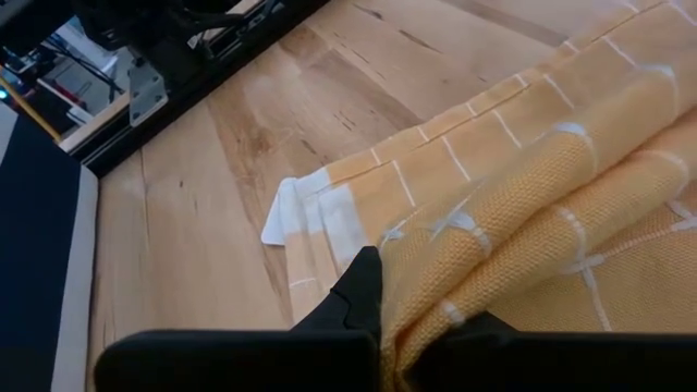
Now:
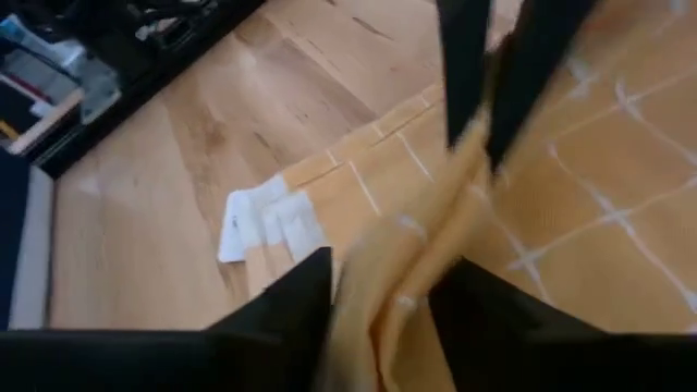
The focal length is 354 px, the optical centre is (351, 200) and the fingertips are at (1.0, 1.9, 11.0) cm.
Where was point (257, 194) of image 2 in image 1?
[301, 183]
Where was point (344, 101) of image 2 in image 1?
[394, 111]
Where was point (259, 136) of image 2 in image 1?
[306, 143]
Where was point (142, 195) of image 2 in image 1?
[187, 195]
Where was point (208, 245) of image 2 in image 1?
[253, 245]
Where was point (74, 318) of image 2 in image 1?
[120, 307]
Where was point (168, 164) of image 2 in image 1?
[212, 167]
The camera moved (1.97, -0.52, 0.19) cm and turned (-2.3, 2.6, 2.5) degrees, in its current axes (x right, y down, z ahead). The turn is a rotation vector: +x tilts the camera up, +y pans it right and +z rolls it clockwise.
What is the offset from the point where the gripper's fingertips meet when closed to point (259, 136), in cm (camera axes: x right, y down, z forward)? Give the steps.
In image 1: (306, 143)
Lens distortion: small
Corrected for the turn = (306, 143) rotated by (2.3, -2.6, -2.5) degrees = (286, 130)
Disparity in x = 286 − 259 = 27 px
Pixels from centre = 286 − 351 = -65 px
Depth = (focal length × move right − pixels from centre × move ahead) ÷ disparity = (354 × 1.97 − (-65) × 0.19) ÷ 27 = (697.38 − (-12.35)) ÷ 27 = 709.73 ÷ 27 = 26.3 cm
Right of the camera = (x − centre x) × depth ÷ focal length = (259 − 351) × 26.3 ÷ 354 = -6.8 cm
Down from the camera = (y − centre y) × depth ÷ focal length = (136 − 200) × 26.3 ÷ 354 = -4.8 cm
From the fingertips = (right, down, depth) − fingertips = (-6.8, -4.8, 26.3) − (1.0, 1.9, 11.0) = (-7.8, -6.7, 15.3) cm
Between the fingers? no
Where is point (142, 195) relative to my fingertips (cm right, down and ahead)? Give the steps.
In image 1: (187, 195)
Lens distortion: small
Corrected for the turn = (187, 195) rotated by (2.3, -2.6, -2.5) degrees = (167, 188)
Disparity in x = 167 − 142 = 25 px
Pixels from centre = 167 − 351 = -184 px
Depth = (focal length × move right − pixels from centre × move ahead) ÷ disparity = (354 × 1.97 − (-184) × 0.19) ÷ 25 = (697.38 − (-34.96)) ÷ 25 = 732.34 ÷ 25 = 29.3 cm
Right of the camera ≈ -17.5 cm
Down from the camera ≈ -0.4 cm
From the fingertips = (right, down, depth) − fingertips = (-17.5, -0.4, 29.3) − (1.0, 1.9, 11.0) = (-18.5, -2.3, 18.3) cm
Between the fingers? no
